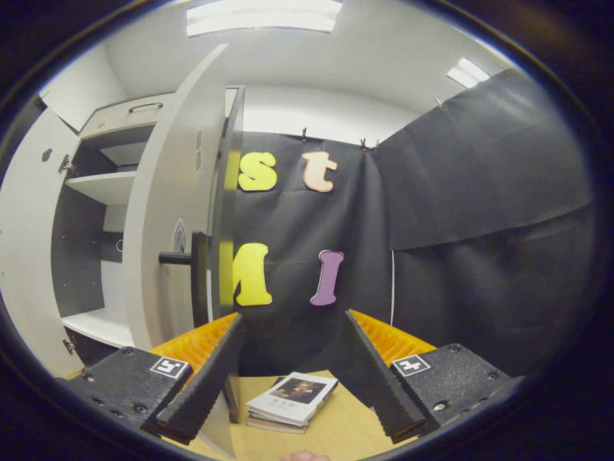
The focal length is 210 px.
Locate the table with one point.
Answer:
(338, 429)

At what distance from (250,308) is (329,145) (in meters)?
0.941

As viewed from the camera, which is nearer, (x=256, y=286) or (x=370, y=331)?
(x=370, y=331)

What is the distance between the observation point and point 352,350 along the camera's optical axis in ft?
0.371

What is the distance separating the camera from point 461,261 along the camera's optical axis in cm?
55.3

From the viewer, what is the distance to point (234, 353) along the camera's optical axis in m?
0.109

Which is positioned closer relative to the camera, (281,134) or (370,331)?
(370,331)

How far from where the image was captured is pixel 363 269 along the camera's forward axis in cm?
84.7

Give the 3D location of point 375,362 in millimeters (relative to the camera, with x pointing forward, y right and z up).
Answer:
(77, 36, -73)

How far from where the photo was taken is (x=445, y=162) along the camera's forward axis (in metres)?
0.600

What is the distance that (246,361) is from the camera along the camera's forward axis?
0.694m

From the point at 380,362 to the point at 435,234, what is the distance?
73.0 cm

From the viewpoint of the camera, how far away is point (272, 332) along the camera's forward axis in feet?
2.418

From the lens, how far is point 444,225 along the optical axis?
619mm

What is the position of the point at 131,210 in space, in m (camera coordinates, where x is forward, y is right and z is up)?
(0.087, -0.103, 0.015)

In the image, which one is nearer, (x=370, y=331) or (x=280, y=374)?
(x=370, y=331)

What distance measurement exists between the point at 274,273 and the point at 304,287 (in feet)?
0.447

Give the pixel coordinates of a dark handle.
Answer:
(175,258)

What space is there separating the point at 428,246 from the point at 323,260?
42.8 cm
